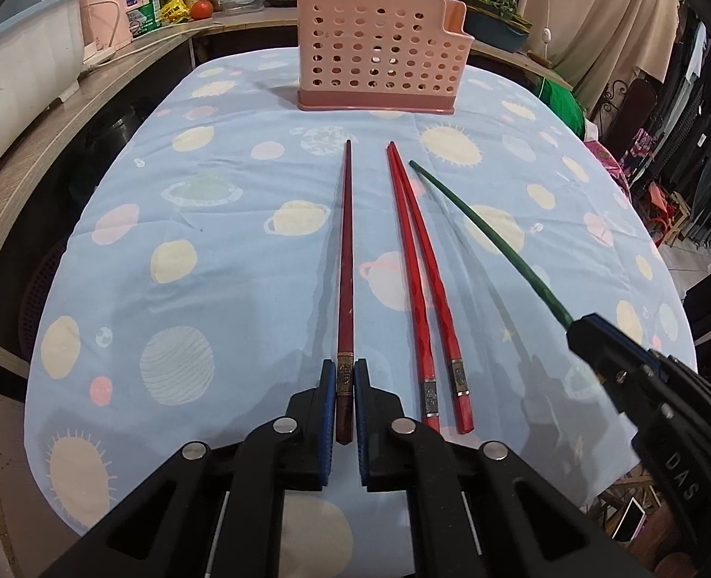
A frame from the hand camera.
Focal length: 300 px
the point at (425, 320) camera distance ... 16 centimetres
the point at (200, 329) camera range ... 15 centimetres
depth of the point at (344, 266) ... 18 centimetres
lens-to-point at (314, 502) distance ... 11 centimetres
